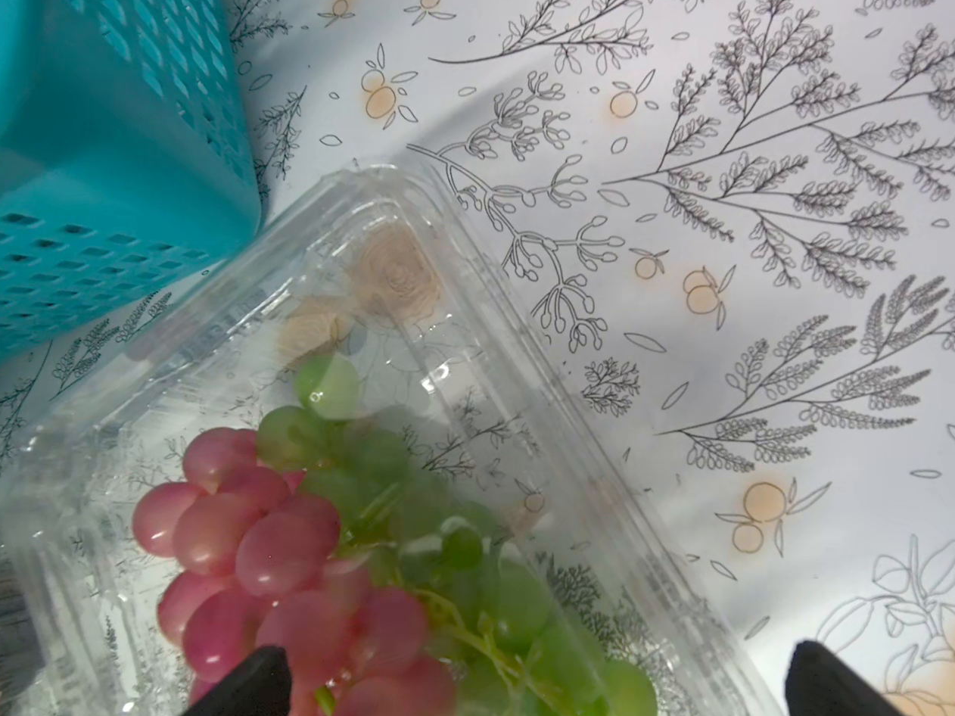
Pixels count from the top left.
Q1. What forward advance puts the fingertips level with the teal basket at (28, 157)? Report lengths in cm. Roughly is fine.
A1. 6 cm

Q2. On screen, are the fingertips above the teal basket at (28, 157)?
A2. No

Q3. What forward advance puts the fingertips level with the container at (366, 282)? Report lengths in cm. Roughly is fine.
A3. 12 cm

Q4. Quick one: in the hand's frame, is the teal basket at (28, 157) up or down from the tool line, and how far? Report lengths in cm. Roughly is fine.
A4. Up by 8 cm

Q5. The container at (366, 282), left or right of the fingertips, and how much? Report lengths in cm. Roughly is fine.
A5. Left by 6 cm

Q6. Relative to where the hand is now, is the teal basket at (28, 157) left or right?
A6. Left

